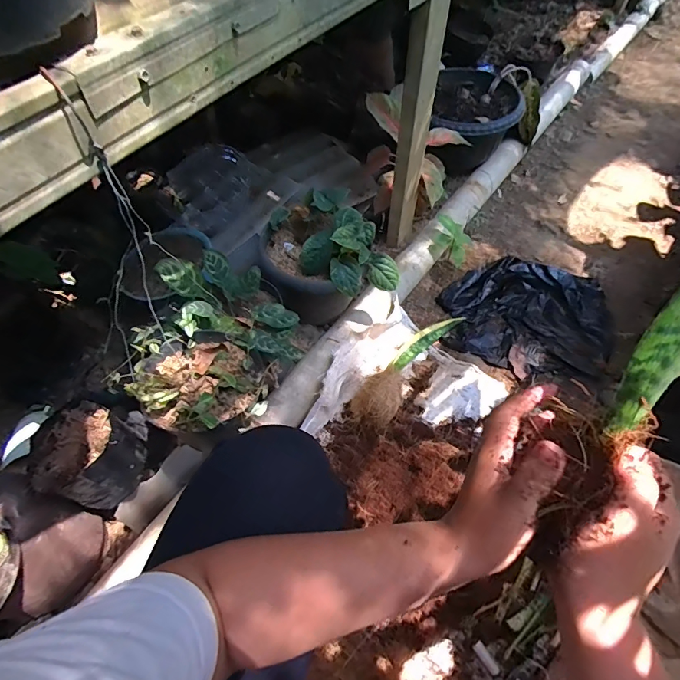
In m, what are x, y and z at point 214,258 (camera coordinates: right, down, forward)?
(-0.224, -0.144, 0.755)

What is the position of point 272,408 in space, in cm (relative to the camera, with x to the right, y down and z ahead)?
(-13.1, 13.3, 83.0)

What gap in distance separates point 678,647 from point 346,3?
1.010 m

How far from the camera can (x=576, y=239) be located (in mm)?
1295

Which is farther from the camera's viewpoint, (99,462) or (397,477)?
(397,477)

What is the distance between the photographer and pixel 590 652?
0.268 meters

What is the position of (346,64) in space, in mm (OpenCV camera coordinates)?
(20, -929, 1433)

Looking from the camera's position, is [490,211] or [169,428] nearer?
[169,428]

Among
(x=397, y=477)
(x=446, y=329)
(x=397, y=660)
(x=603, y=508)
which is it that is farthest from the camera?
(x=446, y=329)

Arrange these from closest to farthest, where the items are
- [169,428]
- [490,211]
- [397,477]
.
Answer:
1. [169,428]
2. [397,477]
3. [490,211]

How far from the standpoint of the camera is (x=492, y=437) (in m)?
0.327

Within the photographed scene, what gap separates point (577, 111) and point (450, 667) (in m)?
1.921

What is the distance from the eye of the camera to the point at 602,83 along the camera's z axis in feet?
6.373

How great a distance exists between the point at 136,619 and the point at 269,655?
0.109 m

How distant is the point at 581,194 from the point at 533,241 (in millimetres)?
331

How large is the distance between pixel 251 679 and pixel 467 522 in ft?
0.821

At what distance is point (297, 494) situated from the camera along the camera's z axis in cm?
45.6

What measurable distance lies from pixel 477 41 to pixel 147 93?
183.1 centimetres

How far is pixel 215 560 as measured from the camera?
0.346 m

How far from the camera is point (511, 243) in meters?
1.260

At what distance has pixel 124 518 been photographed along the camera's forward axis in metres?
0.725

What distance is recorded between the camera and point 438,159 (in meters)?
1.086

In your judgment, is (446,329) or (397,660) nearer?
(397,660)
